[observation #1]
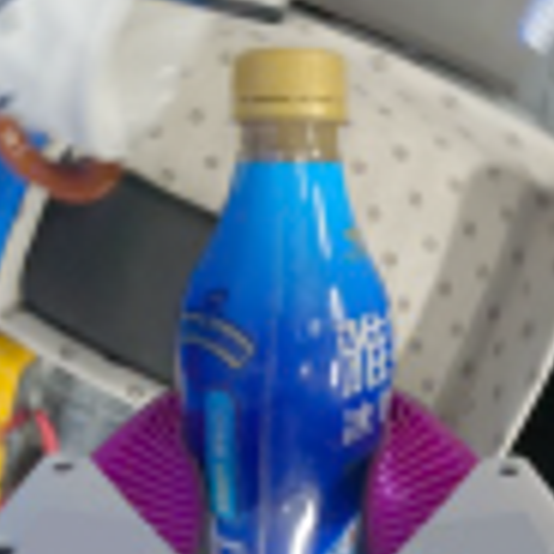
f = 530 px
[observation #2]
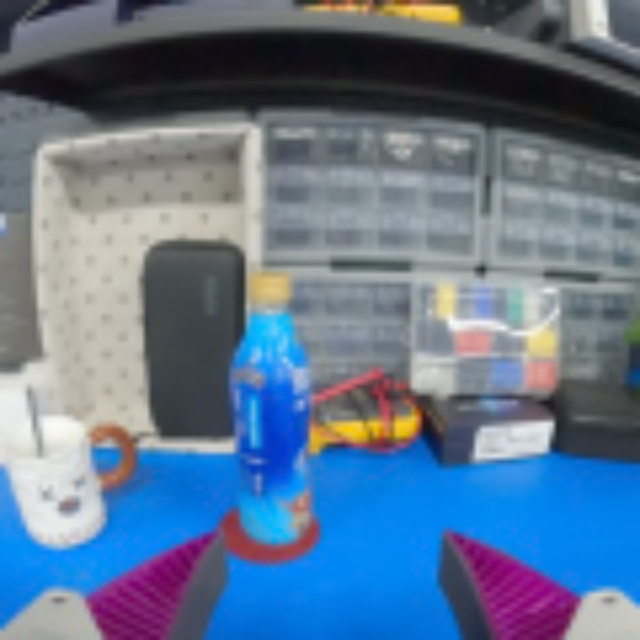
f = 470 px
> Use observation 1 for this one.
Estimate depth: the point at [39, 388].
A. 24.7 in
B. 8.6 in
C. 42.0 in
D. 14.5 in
D. 14.5 in
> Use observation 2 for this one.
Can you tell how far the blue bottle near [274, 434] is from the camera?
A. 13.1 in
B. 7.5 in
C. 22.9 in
A. 13.1 in
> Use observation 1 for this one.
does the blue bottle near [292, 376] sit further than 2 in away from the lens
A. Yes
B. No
A. Yes
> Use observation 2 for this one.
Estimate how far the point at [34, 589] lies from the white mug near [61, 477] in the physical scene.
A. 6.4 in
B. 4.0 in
B. 4.0 in
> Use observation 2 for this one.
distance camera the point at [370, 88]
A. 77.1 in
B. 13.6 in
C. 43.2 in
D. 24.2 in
D. 24.2 in
